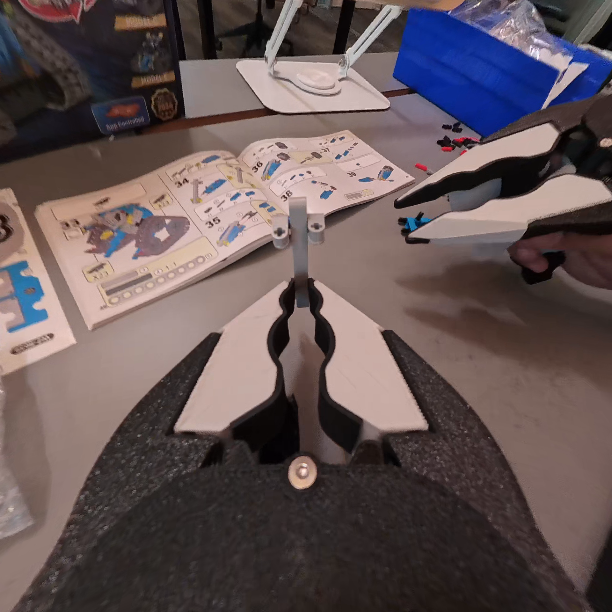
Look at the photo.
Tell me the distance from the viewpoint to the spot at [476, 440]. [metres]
roughly 0.061 m

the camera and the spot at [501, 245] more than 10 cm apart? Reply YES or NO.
YES

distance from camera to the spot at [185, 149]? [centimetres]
roughly 28.5 cm

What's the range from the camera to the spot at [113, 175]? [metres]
roughly 0.246 m

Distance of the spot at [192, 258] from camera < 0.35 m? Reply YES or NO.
YES

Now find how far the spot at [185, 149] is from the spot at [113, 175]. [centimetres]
roughly 8.1 cm

